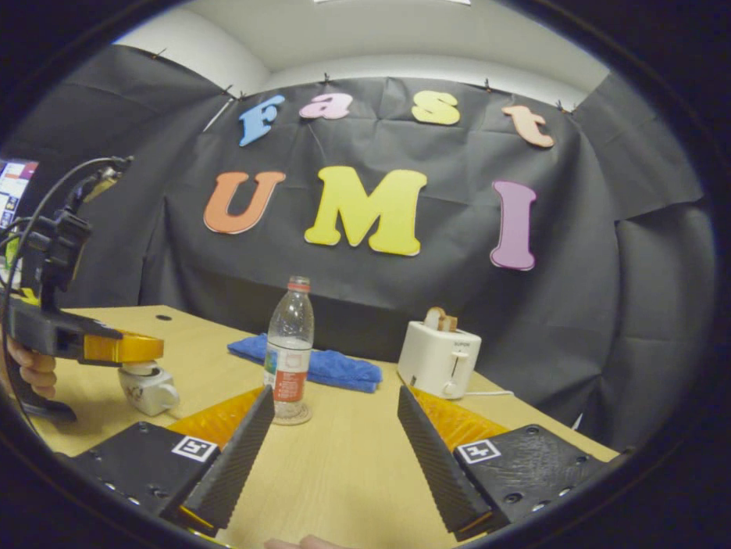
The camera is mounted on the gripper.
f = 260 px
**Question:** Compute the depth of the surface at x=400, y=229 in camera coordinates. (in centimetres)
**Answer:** 71.3

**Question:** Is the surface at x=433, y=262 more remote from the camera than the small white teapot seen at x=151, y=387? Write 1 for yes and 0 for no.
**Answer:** 1

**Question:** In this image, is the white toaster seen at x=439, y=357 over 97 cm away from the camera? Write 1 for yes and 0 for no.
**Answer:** 0

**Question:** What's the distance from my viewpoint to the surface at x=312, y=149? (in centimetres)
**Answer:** 82.3

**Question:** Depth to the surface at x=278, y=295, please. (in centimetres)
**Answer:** 75.0

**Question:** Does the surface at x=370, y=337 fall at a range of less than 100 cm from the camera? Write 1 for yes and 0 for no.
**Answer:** 1

